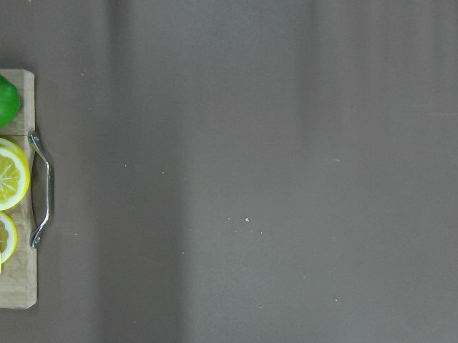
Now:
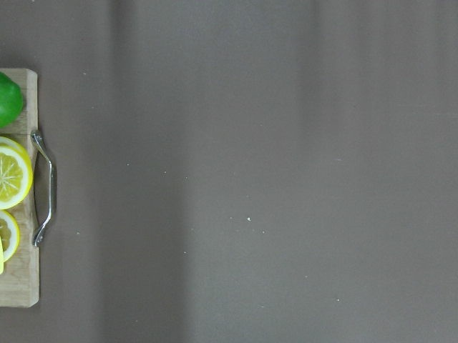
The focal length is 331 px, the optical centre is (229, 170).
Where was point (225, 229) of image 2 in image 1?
[223, 230]
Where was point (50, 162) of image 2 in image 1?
[47, 163]
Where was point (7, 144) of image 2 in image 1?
[4, 145]
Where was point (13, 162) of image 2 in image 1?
[10, 163]
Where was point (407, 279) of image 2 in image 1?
[405, 278]
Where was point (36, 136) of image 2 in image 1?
[33, 137]
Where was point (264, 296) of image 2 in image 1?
[262, 297]
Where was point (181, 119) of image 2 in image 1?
[179, 120]
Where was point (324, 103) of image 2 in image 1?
[322, 104]
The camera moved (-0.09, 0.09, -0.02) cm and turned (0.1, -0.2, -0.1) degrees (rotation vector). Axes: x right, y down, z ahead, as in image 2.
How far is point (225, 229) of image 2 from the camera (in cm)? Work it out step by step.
Same point in image 1: (223, 230)
Lens distortion: small
Corrected for the turn = (223, 230) rotated by (-0.1, 0.2, 0.1) degrees = (224, 231)
Shift in y = 231 - 229 = 2 px, too small to triangulate
Depth: about 33.8 cm
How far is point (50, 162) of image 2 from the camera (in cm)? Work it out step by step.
Same point in image 1: (47, 163)
Lens distortion: small
Corrected for the turn = (47, 163) rotated by (-0.1, 0.2, 0.1) degrees = (49, 163)
Shift in x = 49 - 50 = -1 px, too small to triangulate
Depth: about 33.4 cm
